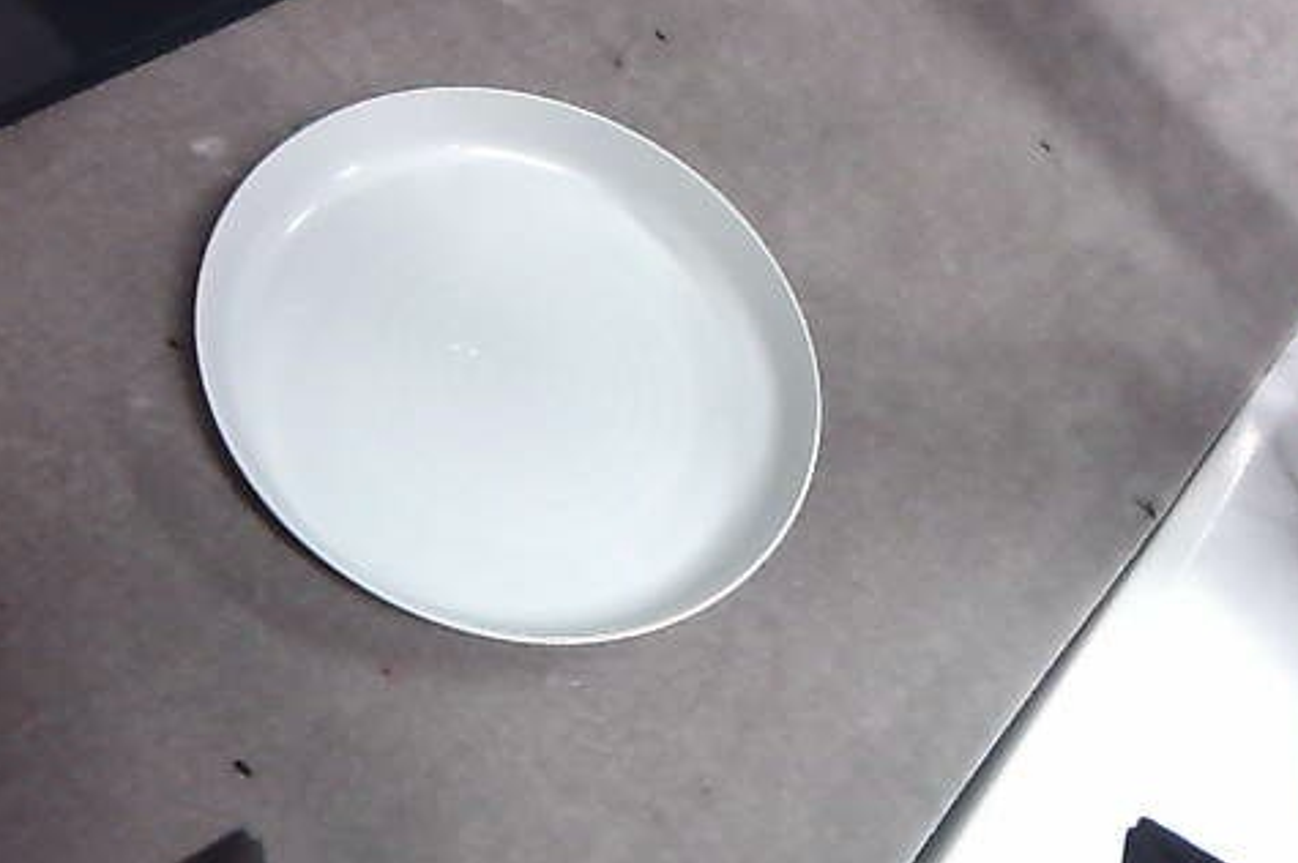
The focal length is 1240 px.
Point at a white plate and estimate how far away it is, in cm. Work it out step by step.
Position in the image: (509, 367)
Edge pixels: (219, 220), (796, 509)
Size in pixels = √((796 − 219)² + (509 − 220)²) = 645 px
Physical size ≈ 18.8 cm
Depth = focal length × physical size ÷ size in pixels = 1240 × 18.8 ÷ 645 = 36.1 cm
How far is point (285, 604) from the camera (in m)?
0.334
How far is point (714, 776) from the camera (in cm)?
36.0
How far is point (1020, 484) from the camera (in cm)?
44.4
